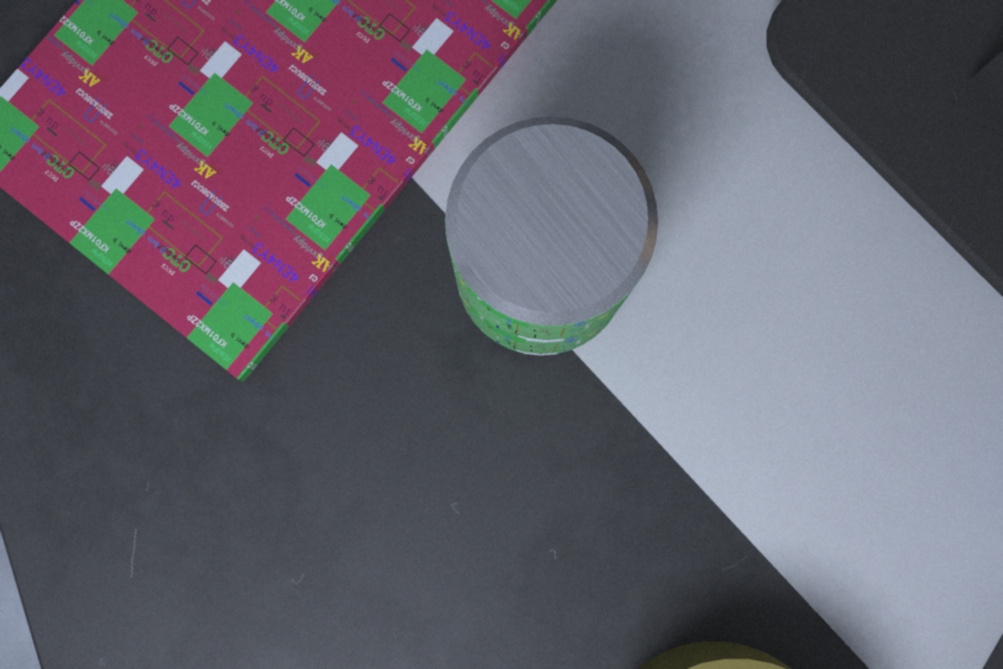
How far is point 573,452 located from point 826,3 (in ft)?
0.743

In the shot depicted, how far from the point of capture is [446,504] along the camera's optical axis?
0.504 meters

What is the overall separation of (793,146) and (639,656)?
0.232m

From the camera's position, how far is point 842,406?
50.7cm

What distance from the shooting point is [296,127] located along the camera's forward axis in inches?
20.10

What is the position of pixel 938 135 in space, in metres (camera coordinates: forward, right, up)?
(0.511, 0.190, 0.087)

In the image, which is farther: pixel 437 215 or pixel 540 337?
pixel 437 215

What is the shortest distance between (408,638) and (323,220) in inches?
7.14

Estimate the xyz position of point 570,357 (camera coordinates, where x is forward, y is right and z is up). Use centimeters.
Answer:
(51.2, 3.0, -1.0)

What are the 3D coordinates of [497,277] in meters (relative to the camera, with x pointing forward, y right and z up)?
(0.402, -0.001, 0.019)

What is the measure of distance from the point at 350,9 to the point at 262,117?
0.062m

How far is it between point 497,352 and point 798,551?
0.503ft

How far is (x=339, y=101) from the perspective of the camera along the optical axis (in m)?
0.512

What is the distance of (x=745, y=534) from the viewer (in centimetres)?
50.1

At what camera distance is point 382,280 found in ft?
1.692

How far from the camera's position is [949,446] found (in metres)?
0.506

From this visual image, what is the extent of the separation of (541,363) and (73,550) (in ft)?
0.706

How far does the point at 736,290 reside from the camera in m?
0.513

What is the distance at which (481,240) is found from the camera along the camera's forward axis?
40.4 cm
